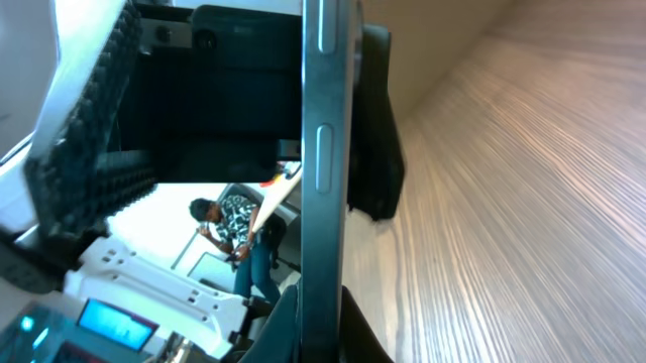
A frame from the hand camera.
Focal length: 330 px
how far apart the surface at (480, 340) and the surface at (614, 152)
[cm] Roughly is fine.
Approx. 21 cm
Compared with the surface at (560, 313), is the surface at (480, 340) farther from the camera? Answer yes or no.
Yes
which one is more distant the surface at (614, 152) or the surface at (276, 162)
The surface at (614, 152)
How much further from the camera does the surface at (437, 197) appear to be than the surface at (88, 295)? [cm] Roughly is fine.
Approx. 13 cm
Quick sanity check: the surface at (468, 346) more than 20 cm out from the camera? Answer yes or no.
Yes
